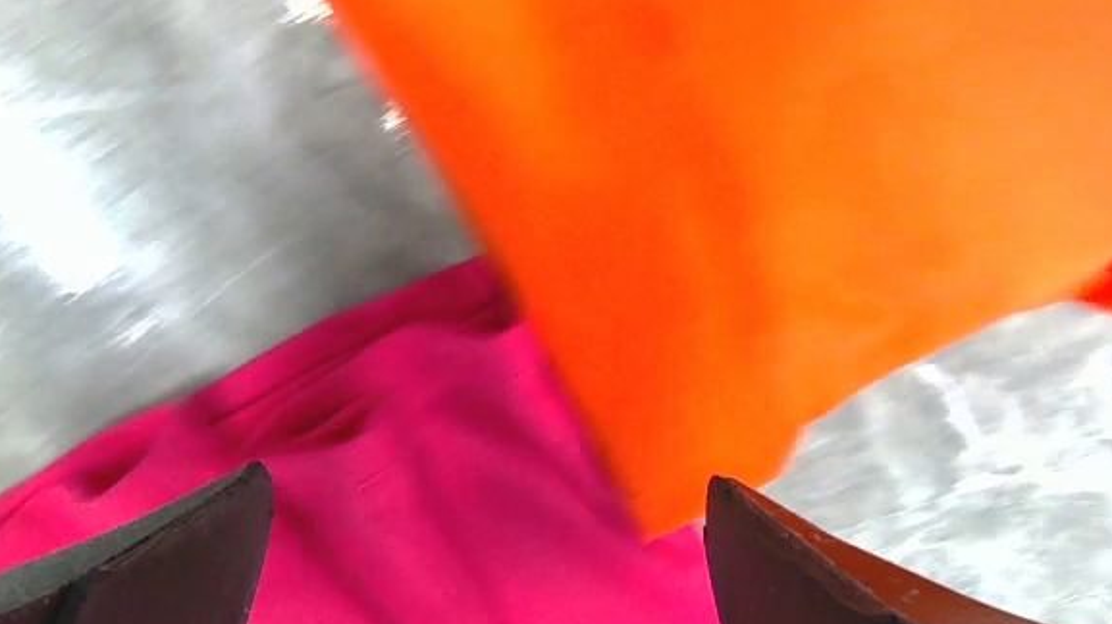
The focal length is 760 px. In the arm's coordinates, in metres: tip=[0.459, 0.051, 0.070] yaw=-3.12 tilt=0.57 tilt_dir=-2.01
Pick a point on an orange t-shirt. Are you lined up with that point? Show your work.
Orange t-shirt: at (760, 164)
Where the gripper would land: (441, 402)
Offset right in the image ≈ 0.064 m
Offset up in the image ≈ 0.061 m
Image right, in the arm's axes = (cos(yaw), sin(yaw)) = (cos(-3.12), sin(-3.12)) = (-1.000, -0.022)
Image up, in the arm's axes = (-sin(yaw), cos(yaw)) = (0.022, -1.000)
Move = offset right × image right + offset up × image up = 0.064 × (-1.000, -0.022) + 0.061 × (0.022, -1.000) = (-0.063, -0.062) m
New position = tip + move = (0.459, 0.051) + (-0.063, -0.062) = (0.396, -0.011) m
Distance to move = √((-0.063)² + (-0.062)²) = 0.088 m
Lined up (within 0.02 m)? 0.088 ≥ 0.02, so no
